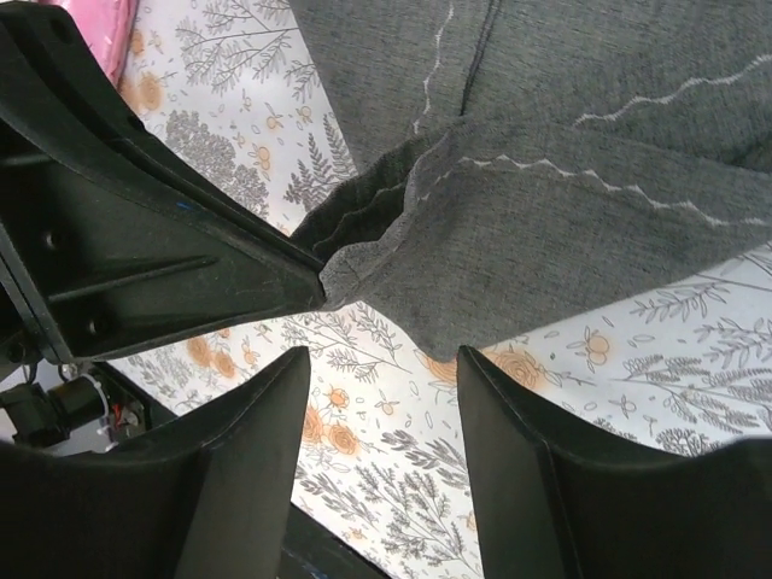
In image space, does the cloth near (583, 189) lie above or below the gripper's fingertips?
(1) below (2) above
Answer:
2
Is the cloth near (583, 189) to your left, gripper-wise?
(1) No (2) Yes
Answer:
1
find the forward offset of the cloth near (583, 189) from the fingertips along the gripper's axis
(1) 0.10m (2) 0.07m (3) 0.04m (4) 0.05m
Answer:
1
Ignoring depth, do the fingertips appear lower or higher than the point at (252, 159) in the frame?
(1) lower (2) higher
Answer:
1
